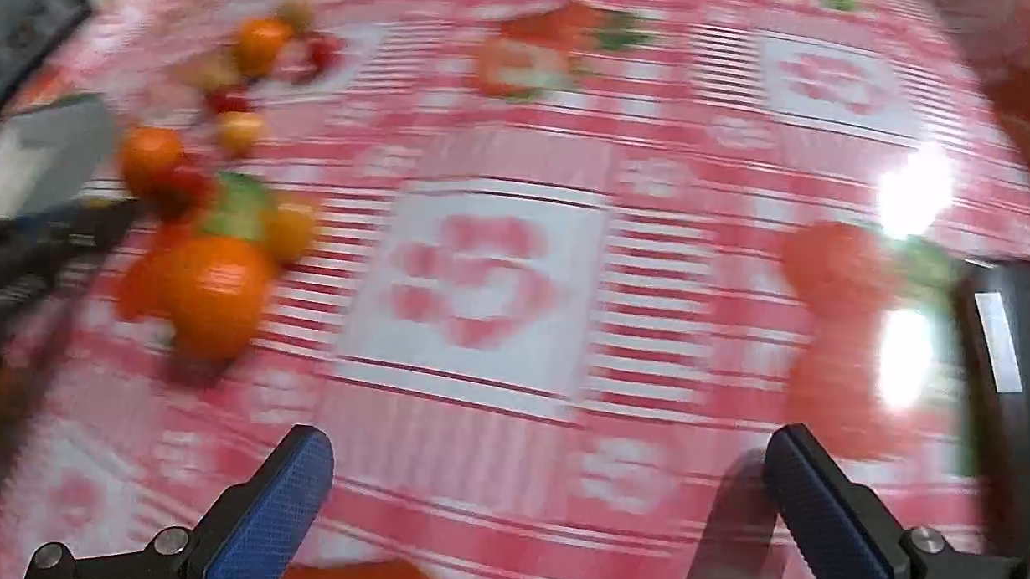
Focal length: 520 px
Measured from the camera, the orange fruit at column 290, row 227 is 15.0cm away.
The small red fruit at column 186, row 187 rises 1.6cm from the table.
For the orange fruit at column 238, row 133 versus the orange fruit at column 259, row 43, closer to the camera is the orange fruit at column 238, row 133.
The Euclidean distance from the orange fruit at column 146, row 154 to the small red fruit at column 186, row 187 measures 2.6cm.
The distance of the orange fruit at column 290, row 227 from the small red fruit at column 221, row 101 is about 11.3cm.
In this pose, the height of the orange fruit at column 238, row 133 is 1.7cm.
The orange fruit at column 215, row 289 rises 3.1cm from the table.
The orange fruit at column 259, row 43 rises 2.8cm from the table.
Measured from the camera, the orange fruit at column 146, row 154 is 16.5cm away.
